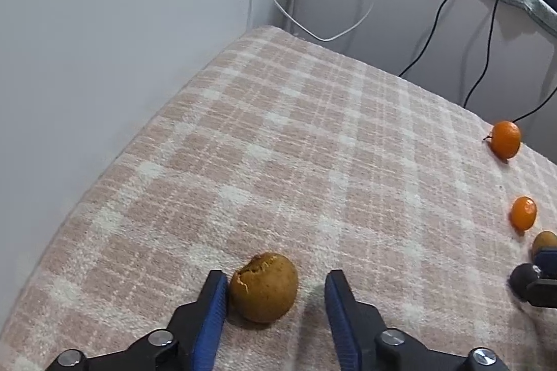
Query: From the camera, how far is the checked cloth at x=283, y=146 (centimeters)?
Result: approximately 18.8 centimeters
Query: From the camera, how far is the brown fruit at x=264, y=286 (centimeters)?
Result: approximately 10.4 centimeters
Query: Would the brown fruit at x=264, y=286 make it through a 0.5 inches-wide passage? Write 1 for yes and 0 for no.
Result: 0
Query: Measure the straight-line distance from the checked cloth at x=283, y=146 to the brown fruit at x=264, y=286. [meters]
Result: approximately 0.105 meters
